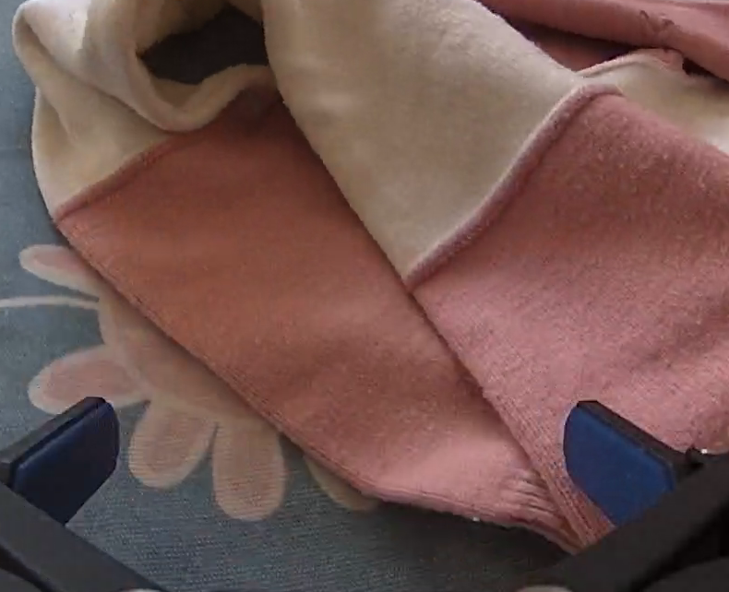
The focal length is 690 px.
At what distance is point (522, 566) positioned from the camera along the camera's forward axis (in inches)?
6.72

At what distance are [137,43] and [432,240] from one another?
11.3 cm

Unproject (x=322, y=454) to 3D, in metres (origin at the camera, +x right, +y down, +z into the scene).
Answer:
(-0.011, 0.041, 0.176)

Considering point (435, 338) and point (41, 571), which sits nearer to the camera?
point (41, 571)

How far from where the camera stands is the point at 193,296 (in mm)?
198

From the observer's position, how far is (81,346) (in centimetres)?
18.3

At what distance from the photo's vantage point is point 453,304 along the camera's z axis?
0.676 feet

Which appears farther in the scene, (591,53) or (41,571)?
(591,53)

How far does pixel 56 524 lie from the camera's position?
76 mm

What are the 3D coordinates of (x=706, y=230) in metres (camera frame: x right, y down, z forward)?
(0.093, -0.016, 0.171)

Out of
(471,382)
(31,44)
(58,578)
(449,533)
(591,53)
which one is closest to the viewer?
(58,578)

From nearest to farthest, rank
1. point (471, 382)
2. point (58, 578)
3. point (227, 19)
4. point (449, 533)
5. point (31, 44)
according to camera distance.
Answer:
point (58, 578), point (449, 533), point (471, 382), point (31, 44), point (227, 19)

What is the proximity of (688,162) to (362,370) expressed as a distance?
4.30 inches

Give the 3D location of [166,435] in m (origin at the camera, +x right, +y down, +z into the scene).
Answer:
(-0.052, 0.037, 0.173)

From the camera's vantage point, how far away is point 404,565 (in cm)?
16.6

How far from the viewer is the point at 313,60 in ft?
0.774

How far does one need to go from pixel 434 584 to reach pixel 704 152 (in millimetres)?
138

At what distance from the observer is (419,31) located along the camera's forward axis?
0.737 feet

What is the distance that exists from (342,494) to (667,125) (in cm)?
13.9

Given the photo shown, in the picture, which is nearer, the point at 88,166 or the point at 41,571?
the point at 41,571

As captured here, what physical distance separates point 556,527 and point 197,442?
9.5 centimetres

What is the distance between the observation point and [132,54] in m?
0.192

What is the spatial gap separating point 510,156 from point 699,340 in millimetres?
80
